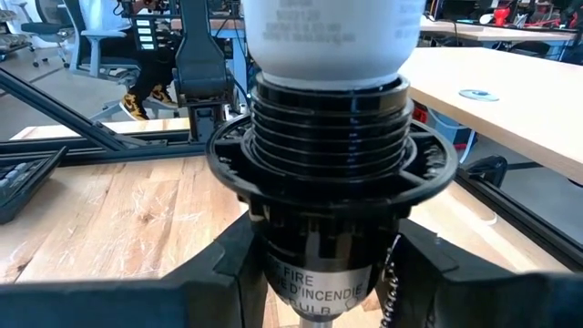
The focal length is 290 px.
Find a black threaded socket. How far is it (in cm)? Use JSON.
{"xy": [325, 186], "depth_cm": 6.4}
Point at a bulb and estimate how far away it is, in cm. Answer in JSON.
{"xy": [329, 34], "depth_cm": 5.5}
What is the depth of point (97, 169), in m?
0.413
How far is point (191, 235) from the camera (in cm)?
31.6
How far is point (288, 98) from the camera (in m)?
0.062
